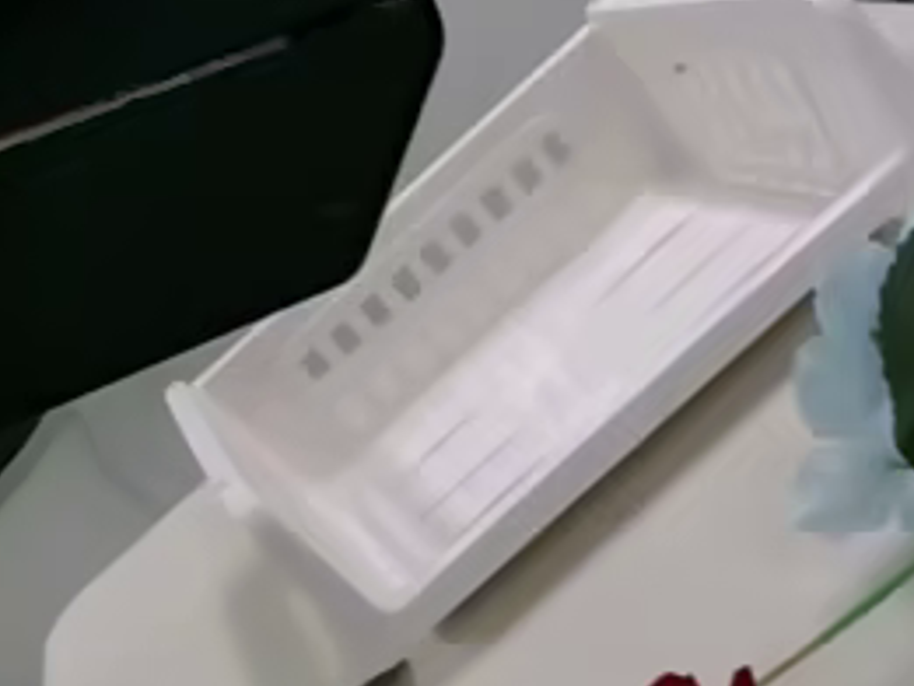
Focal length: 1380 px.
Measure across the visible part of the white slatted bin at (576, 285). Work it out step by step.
Real size ≈ 35.3 cm
Edge pixels: (285, 532), (855, 9)
Size in pixels = sqrt((855 - 285)^2 + (532 - 9)^2) = 774 px
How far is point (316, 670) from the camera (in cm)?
73.4
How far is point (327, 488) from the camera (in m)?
0.849
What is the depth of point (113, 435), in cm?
242.6
